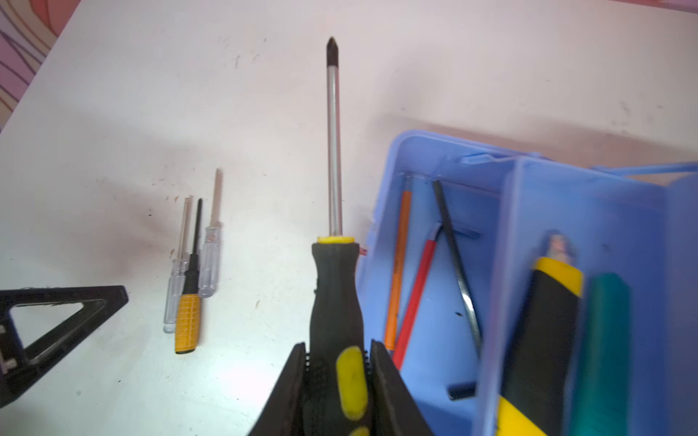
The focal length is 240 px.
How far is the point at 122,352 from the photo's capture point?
27.3 cm

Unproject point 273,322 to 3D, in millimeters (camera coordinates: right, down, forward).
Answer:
(-67, 107, 266)

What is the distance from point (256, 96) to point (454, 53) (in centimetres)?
27.5

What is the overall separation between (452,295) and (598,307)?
0.11 metres

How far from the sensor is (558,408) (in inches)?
6.16

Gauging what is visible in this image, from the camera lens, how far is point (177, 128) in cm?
33.5

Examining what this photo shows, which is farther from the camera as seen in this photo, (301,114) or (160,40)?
(160,40)

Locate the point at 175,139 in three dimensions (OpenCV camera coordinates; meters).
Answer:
(-0.216, -0.098, 0.331)

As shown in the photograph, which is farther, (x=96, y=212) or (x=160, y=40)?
(x=160, y=40)

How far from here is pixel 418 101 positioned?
1.037 ft

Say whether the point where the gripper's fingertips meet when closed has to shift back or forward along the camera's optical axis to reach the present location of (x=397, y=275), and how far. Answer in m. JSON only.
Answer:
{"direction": "forward", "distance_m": 0.164}

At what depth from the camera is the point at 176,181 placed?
31.6 centimetres

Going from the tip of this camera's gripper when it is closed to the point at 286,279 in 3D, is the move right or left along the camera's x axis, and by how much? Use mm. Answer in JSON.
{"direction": "left", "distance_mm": 54}

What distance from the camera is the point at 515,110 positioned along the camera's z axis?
0.30m

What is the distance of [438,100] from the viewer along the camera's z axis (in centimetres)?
31.5

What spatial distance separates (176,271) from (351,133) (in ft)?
0.84

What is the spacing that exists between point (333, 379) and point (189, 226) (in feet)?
0.95

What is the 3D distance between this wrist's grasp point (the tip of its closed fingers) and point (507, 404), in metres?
0.15

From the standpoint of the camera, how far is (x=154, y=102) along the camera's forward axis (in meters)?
0.35

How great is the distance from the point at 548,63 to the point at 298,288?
1.352ft

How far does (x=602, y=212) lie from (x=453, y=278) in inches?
5.02

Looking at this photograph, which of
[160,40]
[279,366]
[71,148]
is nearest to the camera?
[279,366]

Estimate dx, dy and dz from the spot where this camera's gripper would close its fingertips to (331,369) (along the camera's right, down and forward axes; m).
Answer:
(0.000, -0.006, -0.019)

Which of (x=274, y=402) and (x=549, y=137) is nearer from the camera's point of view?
(x=274, y=402)

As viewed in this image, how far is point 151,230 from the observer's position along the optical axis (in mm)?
304

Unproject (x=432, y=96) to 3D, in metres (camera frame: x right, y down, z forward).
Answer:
(0.126, -0.146, 0.316)

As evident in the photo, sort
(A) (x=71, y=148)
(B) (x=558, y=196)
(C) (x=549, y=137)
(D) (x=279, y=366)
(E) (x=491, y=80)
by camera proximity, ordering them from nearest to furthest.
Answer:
1. (B) (x=558, y=196)
2. (D) (x=279, y=366)
3. (C) (x=549, y=137)
4. (E) (x=491, y=80)
5. (A) (x=71, y=148)
